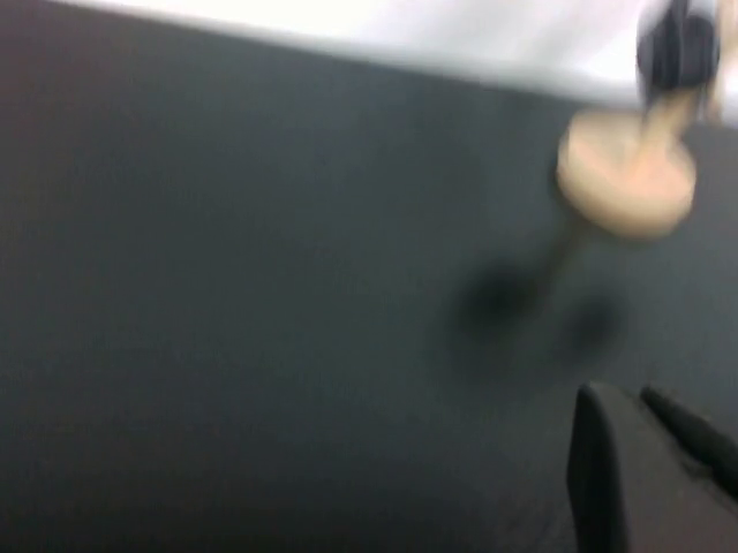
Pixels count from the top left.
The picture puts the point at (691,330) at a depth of 0.49 m.
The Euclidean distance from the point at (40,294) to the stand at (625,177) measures 0.47 m.
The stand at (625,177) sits 0.61 m from the camera.
